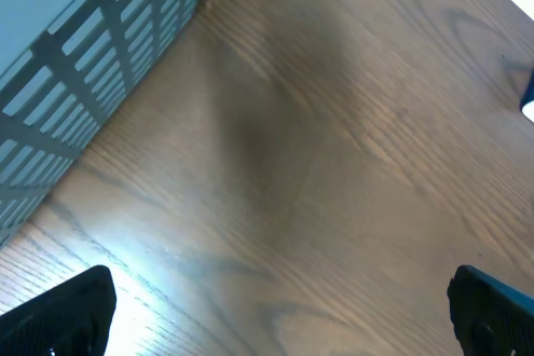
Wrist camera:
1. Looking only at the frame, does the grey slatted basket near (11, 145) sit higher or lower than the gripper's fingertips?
higher
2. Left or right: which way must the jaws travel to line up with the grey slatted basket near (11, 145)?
left
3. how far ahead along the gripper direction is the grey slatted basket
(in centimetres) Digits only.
9.8
